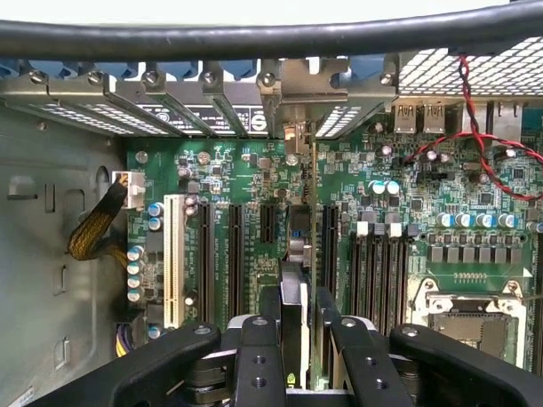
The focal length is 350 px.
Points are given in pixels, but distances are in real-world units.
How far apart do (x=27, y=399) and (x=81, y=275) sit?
0.207ft

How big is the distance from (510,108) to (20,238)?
26.0 cm

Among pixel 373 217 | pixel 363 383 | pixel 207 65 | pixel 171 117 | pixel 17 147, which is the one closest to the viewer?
pixel 363 383

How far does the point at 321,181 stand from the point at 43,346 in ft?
0.585

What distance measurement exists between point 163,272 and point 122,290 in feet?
0.135

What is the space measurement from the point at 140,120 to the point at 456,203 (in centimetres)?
20.0

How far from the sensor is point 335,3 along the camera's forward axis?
0.078 meters

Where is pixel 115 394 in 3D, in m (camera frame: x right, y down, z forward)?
(-0.033, 0.041, 0.073)

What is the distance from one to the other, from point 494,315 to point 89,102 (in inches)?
10.43

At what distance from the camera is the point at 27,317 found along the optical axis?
155 mm

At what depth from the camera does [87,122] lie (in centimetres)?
17.3

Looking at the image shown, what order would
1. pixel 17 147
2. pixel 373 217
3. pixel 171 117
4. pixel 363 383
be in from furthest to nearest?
pixel 373 217, pixel 171 117, pixel 17 147, pixel 363 383

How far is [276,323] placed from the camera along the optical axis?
113mm

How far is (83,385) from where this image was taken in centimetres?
7.6

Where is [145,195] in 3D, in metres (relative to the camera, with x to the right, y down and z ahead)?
(-0.085, -0.005, 0.234)

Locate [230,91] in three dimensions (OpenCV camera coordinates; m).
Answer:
(-0.015, -0.041, 0.129)

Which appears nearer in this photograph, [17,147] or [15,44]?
[15,44]

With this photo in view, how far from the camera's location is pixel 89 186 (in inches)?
8.04

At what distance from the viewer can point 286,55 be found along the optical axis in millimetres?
86

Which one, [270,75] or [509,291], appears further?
[509,291]

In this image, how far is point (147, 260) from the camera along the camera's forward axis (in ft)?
0.773

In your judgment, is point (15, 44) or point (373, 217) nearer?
point (15, 44)

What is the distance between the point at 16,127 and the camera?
14.4 cm
